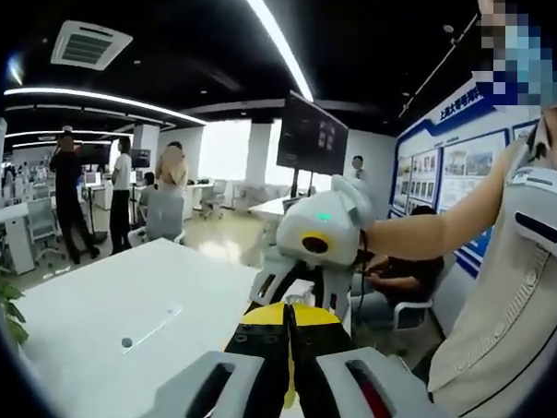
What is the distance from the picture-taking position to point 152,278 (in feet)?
2.32

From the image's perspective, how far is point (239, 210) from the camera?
17.087 ft

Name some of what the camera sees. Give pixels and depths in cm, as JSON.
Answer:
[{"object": "monitor", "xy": [311, 137], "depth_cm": 92.5}]

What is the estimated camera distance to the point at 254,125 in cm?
515.2

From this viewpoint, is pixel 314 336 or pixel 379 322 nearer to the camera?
pixel 314 336

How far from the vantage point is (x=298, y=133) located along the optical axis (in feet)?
2.80

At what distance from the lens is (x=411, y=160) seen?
2937 millimetres

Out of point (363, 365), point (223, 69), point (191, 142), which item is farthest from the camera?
point (191, 142)

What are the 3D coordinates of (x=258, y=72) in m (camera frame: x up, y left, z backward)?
(2.335, 0.367, -2.744)

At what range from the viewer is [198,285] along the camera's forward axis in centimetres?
74.3

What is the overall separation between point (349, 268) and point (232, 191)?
5238mm

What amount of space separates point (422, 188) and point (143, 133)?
747.7cm

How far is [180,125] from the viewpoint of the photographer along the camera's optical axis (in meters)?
5.57

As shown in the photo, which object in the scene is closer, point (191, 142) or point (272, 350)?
point (272, 350)

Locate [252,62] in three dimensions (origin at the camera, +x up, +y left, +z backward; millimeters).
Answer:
(2286, 439, -2402)

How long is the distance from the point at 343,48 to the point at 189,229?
13.543ft

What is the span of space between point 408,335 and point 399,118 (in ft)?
12.70

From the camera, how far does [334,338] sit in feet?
0.21
